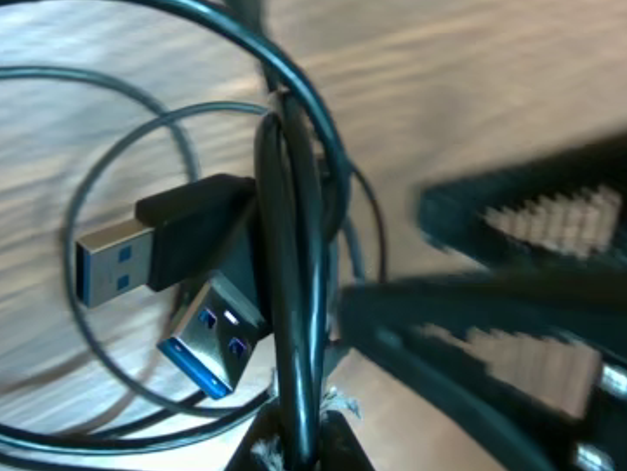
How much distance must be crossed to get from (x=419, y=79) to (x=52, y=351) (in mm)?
240

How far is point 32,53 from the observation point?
234 millimetres

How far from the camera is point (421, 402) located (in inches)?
14.00

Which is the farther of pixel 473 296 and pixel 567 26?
pixel 567 26

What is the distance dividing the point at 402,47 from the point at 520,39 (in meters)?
0.094

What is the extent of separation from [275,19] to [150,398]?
197 millimetres

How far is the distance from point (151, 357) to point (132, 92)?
12.4 centimetres

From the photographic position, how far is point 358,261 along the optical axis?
0.321 m

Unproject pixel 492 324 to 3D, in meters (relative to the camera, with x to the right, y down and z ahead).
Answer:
(0.036, 0.018, 0.114)

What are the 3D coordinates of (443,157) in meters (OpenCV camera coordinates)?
(0.079, -0.047, 0.342)

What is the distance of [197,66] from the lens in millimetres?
266

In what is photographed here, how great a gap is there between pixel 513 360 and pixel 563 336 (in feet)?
1.012

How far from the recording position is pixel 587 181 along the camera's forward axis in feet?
0.515

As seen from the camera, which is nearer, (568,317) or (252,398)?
(568,317)

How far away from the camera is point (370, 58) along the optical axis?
310mm

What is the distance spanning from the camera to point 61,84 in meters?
0.240

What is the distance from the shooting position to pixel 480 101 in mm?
350

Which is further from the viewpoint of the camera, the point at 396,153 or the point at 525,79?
the point at 525,79

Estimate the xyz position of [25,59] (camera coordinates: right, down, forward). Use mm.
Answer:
(-120, -73, 232)

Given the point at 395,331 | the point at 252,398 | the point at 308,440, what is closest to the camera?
the point at 308,440

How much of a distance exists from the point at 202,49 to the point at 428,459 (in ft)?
0.928

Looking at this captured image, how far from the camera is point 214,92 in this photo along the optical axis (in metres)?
0.271

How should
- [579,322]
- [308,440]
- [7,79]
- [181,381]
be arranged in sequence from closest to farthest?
[308,440], [579,322], [7,79], [181,381]
